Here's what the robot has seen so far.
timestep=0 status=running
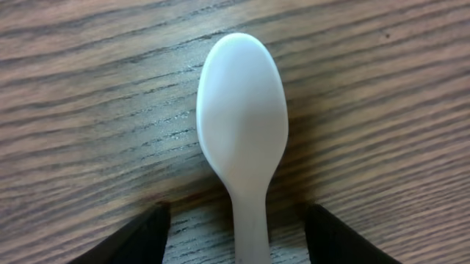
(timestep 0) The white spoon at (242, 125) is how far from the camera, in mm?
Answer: ~86 mm
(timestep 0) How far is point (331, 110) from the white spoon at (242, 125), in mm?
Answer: ~36 mm
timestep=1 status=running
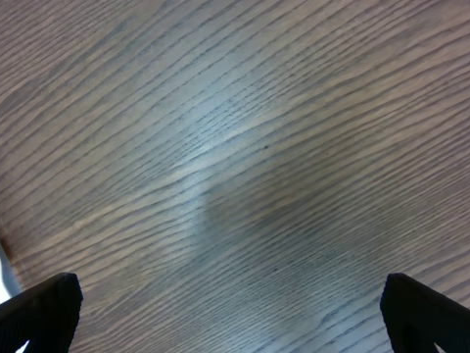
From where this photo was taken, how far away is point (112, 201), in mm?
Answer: ~259 mm
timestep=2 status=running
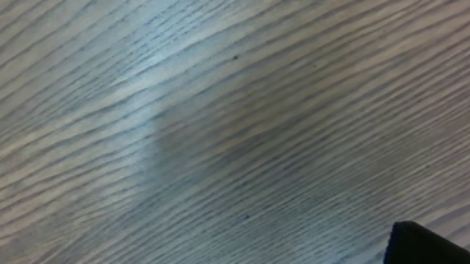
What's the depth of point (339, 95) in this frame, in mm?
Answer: ~256 mm
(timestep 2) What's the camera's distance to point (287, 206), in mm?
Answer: ~265 mm
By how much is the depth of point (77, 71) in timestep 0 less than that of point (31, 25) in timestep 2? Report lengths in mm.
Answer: 149 mm
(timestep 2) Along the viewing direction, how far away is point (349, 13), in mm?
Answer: ~248 mm
